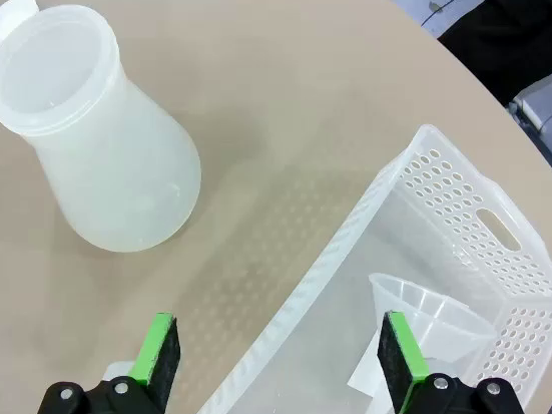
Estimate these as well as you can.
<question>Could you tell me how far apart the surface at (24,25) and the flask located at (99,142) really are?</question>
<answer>That's roughly 53 millimetres.</answer>
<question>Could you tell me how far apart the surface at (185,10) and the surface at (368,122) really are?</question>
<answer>That's roughly 190 millimetres.</answer>
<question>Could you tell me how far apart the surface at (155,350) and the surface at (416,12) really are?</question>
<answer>That's roughly 1793 millimetres.</answer>
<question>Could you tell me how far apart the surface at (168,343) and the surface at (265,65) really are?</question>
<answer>That's roughly 241 millimetres.</answer>
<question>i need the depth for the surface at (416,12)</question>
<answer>Approximately 1449 millimetres.</answer>
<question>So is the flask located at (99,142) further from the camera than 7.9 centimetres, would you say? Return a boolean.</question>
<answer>True</answer>
